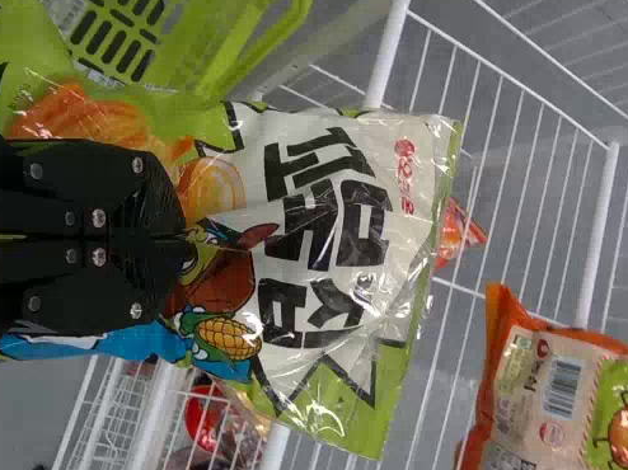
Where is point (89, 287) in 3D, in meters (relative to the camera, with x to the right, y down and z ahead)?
(-0.057, 0.013, 0.132)

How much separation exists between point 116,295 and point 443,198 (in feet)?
0.51

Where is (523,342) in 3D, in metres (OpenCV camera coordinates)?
(0.141, 0.073, 0.326)

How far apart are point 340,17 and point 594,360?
31.0 cm

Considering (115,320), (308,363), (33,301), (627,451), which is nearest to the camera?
(33,301)

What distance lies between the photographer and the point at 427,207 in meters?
0.23

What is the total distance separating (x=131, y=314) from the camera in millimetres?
151

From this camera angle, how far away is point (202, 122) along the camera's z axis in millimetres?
232

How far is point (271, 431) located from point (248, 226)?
0.474 feet

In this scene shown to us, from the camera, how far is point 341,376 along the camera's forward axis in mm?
213

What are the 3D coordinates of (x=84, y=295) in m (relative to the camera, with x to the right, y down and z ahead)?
(-0.057, 0.015, 0.130)

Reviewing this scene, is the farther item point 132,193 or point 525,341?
point 525,341

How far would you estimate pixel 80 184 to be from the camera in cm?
12.8

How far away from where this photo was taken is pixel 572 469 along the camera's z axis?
28.5 centimetres

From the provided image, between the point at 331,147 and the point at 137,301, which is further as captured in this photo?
the point at 331,147

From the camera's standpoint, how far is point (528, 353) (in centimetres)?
32.2

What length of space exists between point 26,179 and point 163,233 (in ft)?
0.20

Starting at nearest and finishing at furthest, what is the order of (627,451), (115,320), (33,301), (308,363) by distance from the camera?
(33,301)
(115,320)
(308,363)
(627,451)

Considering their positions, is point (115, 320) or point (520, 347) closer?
point (115, 320)

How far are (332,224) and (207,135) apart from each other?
0.08 metres

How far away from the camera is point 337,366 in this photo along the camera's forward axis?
0.695ft

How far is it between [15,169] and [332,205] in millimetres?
113

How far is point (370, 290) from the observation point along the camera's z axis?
0.681 ft
